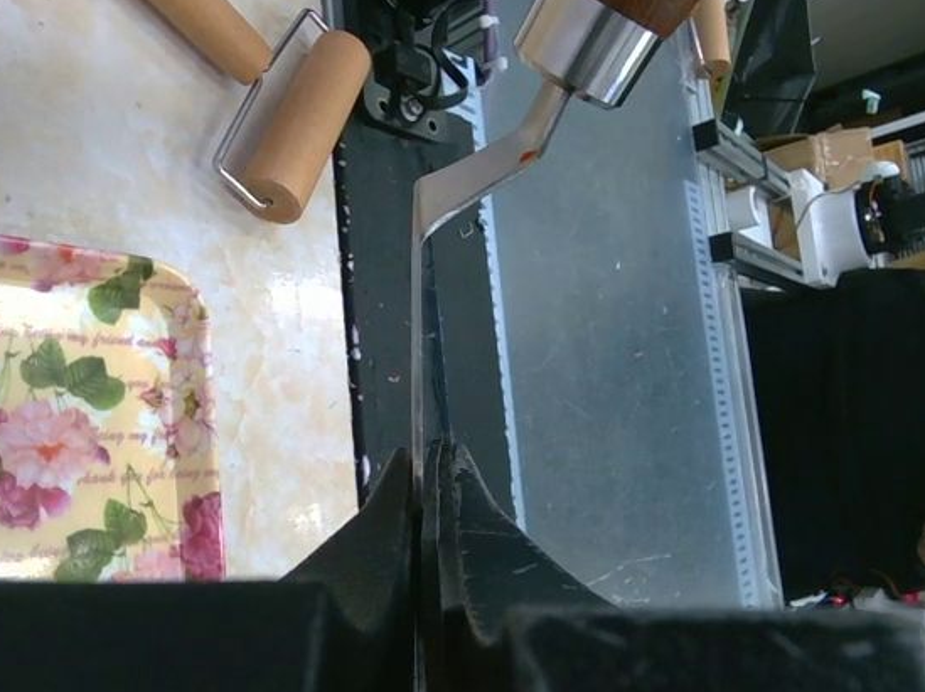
To drag the wooden roller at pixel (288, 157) toward the middle of the image, which side of it do you hold, left or right? right
If the camera rolled a half turn around its lens axis, which side of the image would the wooden roller be on, right or left? right
